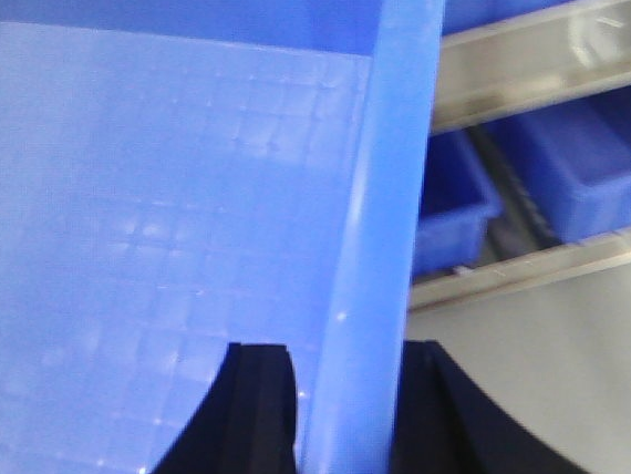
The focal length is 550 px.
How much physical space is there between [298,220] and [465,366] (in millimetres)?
941

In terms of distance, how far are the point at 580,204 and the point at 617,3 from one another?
0.478 m

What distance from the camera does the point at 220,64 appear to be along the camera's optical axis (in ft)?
1.070

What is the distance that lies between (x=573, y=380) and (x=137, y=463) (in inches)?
41.60

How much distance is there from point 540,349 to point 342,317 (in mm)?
1117

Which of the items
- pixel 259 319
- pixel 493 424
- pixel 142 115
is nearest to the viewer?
pixel 493 424

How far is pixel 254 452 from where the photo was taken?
8.1 centimetres

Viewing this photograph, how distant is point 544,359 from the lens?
111.6cm

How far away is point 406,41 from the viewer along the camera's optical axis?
0.198 metres

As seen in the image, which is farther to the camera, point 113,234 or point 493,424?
point 113,234

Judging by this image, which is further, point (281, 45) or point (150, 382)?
point (281, 45)

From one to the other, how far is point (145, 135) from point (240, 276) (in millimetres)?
103

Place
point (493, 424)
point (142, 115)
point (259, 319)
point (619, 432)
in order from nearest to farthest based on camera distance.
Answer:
1. point (493, 424)
2. point (259, 319)
3. point (142, 115)
4. point (619, 432)

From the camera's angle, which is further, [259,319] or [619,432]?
[619,432]

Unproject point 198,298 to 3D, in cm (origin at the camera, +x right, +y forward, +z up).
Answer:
(-5.6, 26.1, -2.9)

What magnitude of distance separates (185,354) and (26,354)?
0.273 feet

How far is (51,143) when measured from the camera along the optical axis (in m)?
0.313

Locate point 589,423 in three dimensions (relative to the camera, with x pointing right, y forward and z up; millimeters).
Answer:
(534, 1058, -364)

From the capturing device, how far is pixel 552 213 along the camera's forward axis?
3.255 feet

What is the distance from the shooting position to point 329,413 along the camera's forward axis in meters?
0.116

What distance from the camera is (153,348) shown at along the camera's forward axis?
261mm

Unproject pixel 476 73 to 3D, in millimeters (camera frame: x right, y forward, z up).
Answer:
(152, 510, 155)

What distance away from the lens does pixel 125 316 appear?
0.866ft
